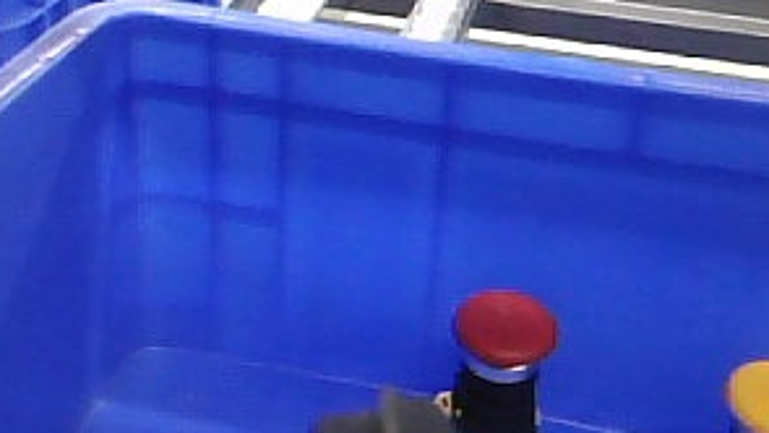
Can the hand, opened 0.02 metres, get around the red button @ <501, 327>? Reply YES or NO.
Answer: NO
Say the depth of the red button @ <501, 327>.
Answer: The estimated depth of the red button @ <501, 327> from the camera is 45.1 centimetres.
